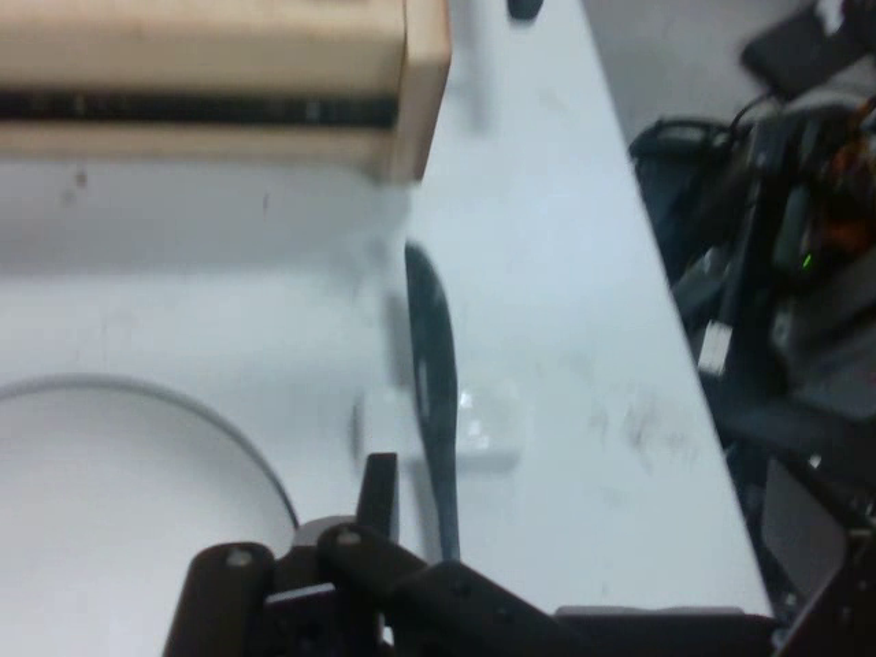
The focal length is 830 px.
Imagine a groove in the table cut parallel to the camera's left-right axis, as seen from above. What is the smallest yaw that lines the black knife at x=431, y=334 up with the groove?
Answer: about 84 degrees
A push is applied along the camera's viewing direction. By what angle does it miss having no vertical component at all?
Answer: about 68 degrees
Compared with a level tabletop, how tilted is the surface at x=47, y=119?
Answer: about 84 degrees
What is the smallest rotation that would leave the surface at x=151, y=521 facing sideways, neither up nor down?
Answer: about 89 degrees
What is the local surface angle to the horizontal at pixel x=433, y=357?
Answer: about 12 degrees
